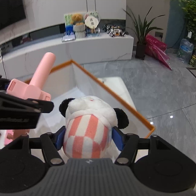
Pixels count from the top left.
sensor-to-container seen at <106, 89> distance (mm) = 234
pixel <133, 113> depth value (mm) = 194
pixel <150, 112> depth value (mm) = 816
